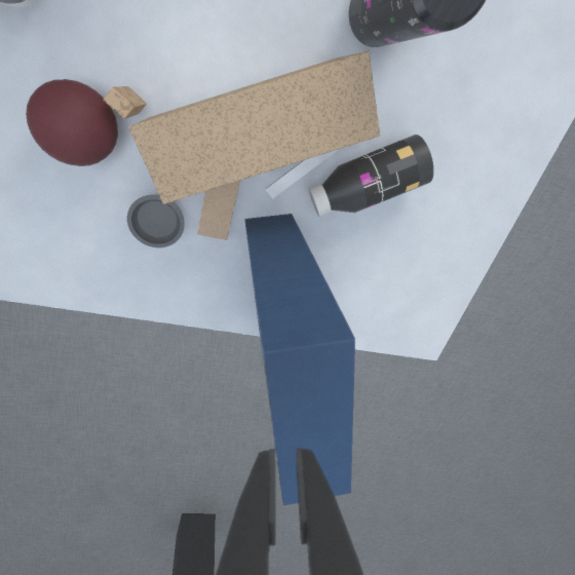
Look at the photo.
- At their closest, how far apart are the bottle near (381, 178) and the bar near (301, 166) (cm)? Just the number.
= 1.4
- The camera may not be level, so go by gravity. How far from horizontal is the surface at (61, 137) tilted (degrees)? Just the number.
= 10
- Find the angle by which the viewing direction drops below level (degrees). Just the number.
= 60
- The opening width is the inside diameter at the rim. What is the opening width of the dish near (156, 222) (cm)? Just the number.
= 4.8
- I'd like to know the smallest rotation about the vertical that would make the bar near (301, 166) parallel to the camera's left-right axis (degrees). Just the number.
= 35
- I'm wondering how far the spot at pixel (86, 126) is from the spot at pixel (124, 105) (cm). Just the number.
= 3.4
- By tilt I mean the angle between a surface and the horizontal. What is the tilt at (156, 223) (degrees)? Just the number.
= 0
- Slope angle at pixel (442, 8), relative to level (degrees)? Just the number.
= 0
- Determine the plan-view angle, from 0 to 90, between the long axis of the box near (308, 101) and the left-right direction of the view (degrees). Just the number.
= 15
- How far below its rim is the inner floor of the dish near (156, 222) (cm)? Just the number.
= 0.9
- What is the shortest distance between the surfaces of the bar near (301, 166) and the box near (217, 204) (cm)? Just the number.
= 2.8
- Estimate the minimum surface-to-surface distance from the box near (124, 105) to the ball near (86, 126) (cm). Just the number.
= 0.5
